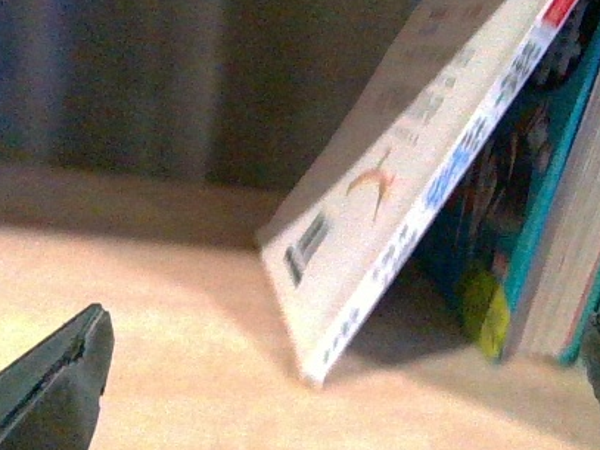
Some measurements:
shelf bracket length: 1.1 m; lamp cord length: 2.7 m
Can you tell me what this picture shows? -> A blurry close-up of a white book leaning against upright teal-edged books on a pale wooden surface, with dark gripper tips at the edges.
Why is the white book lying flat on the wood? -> It isn't lying flat; it's leaning at an angle against other books.
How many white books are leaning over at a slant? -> Just one.
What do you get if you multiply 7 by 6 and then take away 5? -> 37
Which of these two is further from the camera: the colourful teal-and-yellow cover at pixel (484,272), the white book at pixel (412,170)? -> Of the colourful teal-and-yellow cover at pixel (484,272) and the white book at pixel (412,170), the one sitting further away is the colourful teal-and-yellow cover.
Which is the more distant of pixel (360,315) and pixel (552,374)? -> Between pixel (360,315) and pixel (552,374), the object deeper in the scene is pixel (552,374).
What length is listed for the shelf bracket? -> 1.1 m
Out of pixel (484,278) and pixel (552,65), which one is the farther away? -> Out of pixel (484,278) and pixel (552,65), the one further from the camera is pixel (484,278).
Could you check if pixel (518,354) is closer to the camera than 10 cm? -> no
